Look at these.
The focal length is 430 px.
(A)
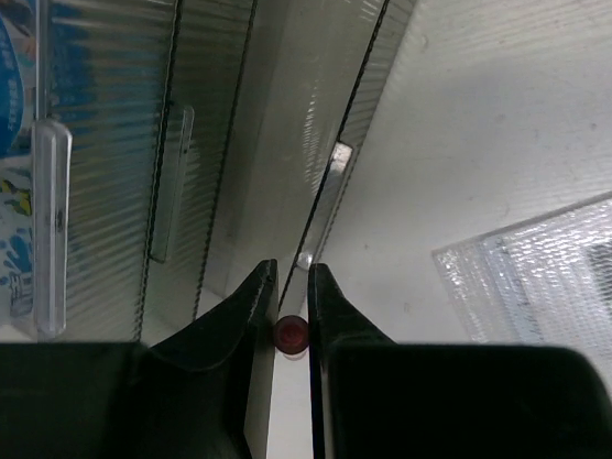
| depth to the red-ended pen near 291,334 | 12.0 cm |
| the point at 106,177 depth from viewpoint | 15.2 cm |
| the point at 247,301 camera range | 10.4 cm |
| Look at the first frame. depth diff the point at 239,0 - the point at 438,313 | -8.2 cm |
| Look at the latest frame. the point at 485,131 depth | 21.7 cm |
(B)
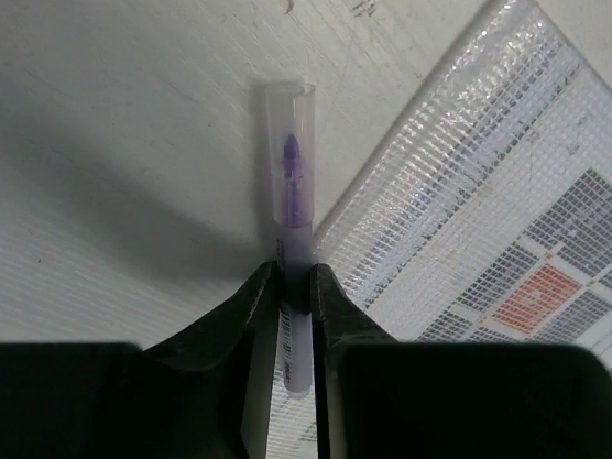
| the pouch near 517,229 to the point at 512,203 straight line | 1.4 cm |
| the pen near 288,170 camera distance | 12.7 cm |
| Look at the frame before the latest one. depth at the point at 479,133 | 21.9 cm |
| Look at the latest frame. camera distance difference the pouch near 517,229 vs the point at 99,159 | 4.9 cm |
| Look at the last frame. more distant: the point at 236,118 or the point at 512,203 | the point at 512,203 |
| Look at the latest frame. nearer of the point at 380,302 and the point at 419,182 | the point at 419,182 |
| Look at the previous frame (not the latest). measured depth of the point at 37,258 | 13.0 cm |
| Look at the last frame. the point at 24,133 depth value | 10.6 cm |
